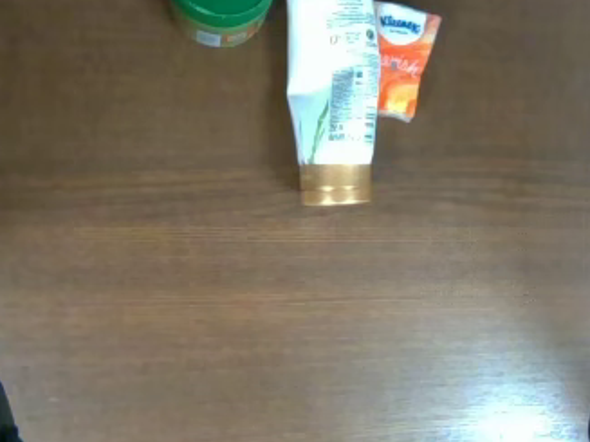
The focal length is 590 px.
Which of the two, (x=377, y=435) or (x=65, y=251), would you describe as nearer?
(x=65, y=251)

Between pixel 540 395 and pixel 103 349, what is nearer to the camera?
pixel 103 349

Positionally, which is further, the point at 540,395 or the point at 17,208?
the point at 540,395

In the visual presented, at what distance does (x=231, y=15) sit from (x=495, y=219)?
25.1cm

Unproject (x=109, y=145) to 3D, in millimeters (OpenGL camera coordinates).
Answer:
(-128, 52, -404)

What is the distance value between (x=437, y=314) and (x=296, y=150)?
0.537 ft

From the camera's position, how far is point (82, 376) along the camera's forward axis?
1.348ft

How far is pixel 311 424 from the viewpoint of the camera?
0.437 m

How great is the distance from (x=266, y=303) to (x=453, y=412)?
0.169 m

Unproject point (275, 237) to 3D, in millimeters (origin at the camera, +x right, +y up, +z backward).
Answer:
(-14, -11, -424)

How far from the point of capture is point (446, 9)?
0.431 metres

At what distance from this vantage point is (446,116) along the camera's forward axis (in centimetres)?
43.6

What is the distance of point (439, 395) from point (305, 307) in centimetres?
12.6

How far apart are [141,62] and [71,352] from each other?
20.6 cm

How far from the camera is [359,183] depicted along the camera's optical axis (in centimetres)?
38.6

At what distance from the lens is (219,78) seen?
0.411m

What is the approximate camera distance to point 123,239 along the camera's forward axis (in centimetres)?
40.9

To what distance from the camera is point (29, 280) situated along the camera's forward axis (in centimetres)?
40.2

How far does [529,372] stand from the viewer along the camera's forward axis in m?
0.459

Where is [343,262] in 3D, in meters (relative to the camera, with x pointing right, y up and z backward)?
(0.036, -0.030, -0.432)

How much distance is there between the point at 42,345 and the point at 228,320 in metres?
0.127
